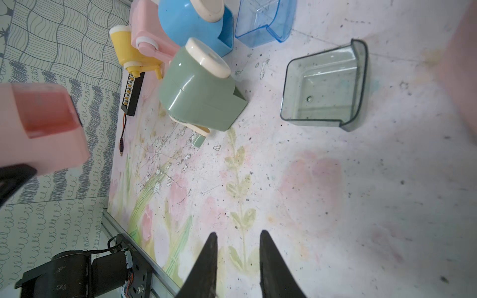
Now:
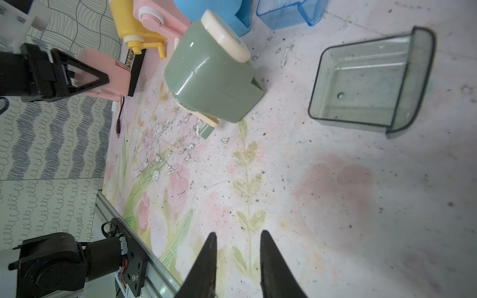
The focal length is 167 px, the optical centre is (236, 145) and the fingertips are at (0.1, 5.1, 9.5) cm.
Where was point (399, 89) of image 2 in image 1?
[354, 89]
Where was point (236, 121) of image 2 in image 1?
[225, 129]
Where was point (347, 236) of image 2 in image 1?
[325, 222]
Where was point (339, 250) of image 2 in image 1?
[319, 236]
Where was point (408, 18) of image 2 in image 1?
[355, 31]
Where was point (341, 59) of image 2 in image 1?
[307, 68]
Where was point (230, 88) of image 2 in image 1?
[215, 100]
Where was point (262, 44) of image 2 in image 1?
[244, 60]
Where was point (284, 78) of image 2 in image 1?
[263, 88]
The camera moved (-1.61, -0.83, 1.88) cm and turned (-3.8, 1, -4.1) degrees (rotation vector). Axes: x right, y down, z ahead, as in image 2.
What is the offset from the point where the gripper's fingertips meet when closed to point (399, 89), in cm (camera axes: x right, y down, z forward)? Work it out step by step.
Same point in image 1: (354, 89)
Lens distortion: small
With the camera's turn undone = (354, 89) rotated by (3.8, -1, 4.1) degrees = (356, 86)
Shift in x = 356 - 399 = -43 px
Pixels from centre = 356 - 236 = 120 px
Depth = (focal length · move right - pixels from centre · move ahead) / shift = (167 · (-1.61) - 120 · 1.88) / (-43) = (-268.87 - 225.6) / (-43) = -494.47 / (-43) = 11.5 cm
Right of the camera ≈ 11.3 cm
Down from the camera ≈ -3.6 cm
From the fingertips = (right, down, depth) - fingertips = (11.3, -3.6, 11.5) - (0.1, 5.1, 9.5) = (11.2, -8.7, 2.0) cm
Between the fingers? no
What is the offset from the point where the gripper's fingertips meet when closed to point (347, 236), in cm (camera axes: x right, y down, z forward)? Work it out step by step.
Same point in image 1: (325, 222)
Lens distortion: small
With the camera's turn undone = (325, 222) rotated by (3.8, -1, 4.1) degrees = (314, 214)
Shift in x = 314 - 347 = -33 px
Pixels from centre = 314 - 236 = 78 px
Depth = (focal length · move right - pixels from centre · move ahead) / shift = (167 · (-1.61) - 78 · 1.88) / (-33) = (-268.87 - 146.64) / (-33) = -415.51 / (-33) = 12.6 cm
Right of the camera ≈ 8.4 cm
Down from the camera ≈ 6.4 cm
From the fingertips = (right, down, depth) - fingertips = (8.4, 6.4, 12.6) - (0.1, 5.1, 9.5) = (8.3, 1.3, 3.1) cm
Between the fingers? no
